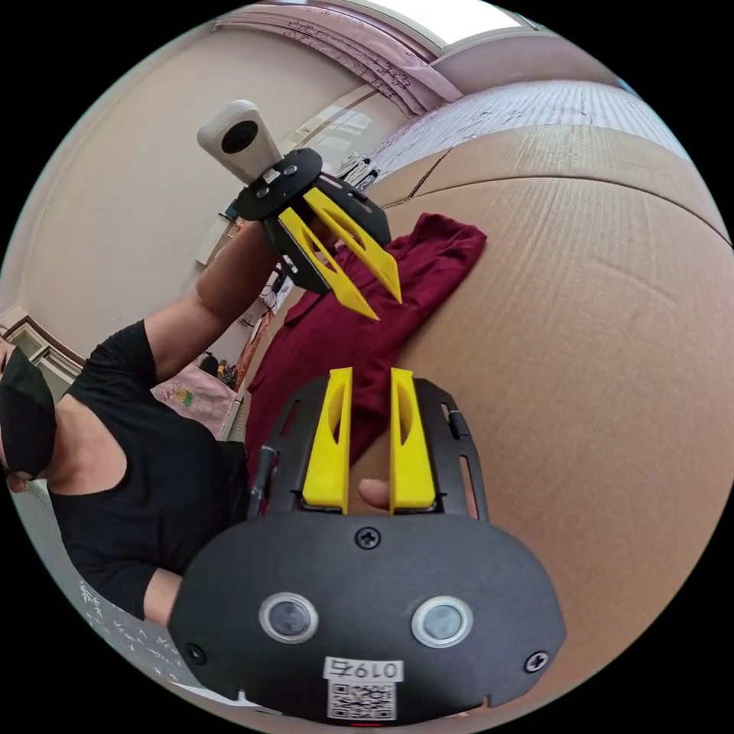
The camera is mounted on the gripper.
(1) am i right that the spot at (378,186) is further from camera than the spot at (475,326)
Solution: Yes.
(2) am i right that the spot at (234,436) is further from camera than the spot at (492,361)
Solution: Yes.
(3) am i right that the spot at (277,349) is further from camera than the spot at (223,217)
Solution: No.
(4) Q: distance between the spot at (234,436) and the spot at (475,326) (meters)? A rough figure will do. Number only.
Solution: 2.04
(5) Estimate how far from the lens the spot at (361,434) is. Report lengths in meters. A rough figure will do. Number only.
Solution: 0.28
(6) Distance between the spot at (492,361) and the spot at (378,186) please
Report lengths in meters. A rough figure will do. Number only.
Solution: 1.15
